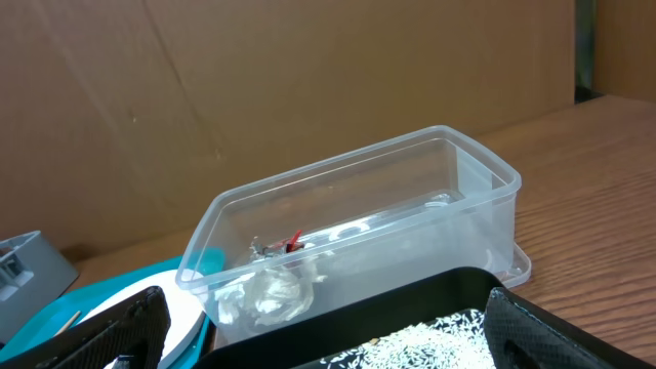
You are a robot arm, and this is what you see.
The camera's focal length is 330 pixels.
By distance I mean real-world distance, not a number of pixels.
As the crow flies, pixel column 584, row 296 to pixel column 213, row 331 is 358mm.
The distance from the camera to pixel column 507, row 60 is 582mm.
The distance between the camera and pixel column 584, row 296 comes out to 276mm.
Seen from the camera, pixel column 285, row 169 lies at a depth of 628mm.
